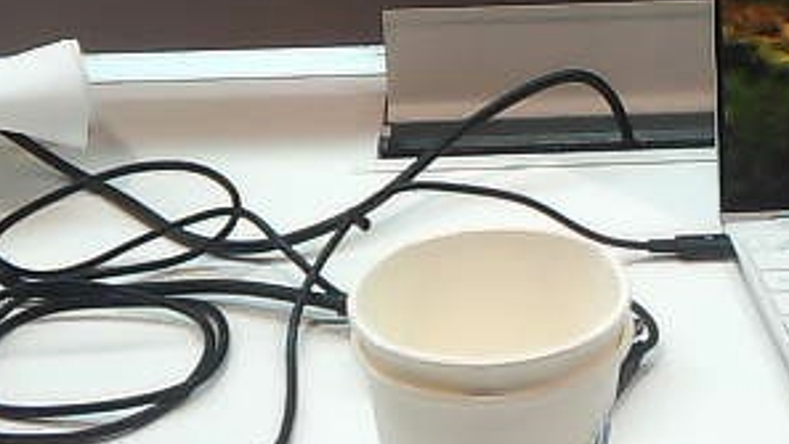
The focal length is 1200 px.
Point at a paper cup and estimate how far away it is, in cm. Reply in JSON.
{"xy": [492, 336], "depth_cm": 34.5}
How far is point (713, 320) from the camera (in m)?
0.477
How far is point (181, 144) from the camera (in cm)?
65.7
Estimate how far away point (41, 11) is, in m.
0.726
